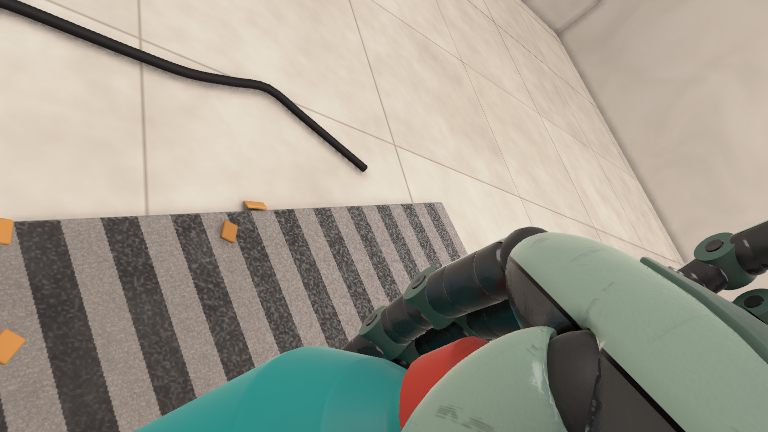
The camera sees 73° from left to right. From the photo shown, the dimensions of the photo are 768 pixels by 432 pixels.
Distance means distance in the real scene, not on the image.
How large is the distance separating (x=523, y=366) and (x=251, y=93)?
784 millimetres

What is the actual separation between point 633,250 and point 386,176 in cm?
138.5

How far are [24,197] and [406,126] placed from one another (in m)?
0.762

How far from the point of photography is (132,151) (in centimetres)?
59.1

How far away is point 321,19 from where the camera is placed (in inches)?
42.70

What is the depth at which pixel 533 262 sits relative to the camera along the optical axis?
0.100 m

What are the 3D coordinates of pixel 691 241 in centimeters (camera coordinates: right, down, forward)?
(148.5, 12.3, 252.7)

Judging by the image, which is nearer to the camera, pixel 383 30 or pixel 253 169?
pixel 253 169

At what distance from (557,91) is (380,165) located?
1732 millimetres

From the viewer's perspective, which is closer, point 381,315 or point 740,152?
point 381,315

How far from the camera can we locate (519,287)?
10.0cm

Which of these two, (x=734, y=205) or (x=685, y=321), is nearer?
(x=685, y=321)

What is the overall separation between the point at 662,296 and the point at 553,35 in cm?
340.6

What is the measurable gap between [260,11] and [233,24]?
0.320 ft

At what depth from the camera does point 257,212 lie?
0.668 meters

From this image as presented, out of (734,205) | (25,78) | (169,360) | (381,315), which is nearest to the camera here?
(381,315)

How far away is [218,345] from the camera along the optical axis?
536 millimetres

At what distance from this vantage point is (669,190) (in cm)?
263.7

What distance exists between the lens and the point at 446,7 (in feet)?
5.889

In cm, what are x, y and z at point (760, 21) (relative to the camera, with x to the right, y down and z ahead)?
(179.8, -92.9, 249.8)

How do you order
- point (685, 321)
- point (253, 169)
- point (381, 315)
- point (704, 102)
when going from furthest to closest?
point (704, 102) → point (253, 169) → point (381, 315) → point (685, 321)

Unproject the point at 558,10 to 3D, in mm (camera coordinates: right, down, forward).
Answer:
(1026, -1208, 3075)

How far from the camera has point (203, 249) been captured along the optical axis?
1.908ft
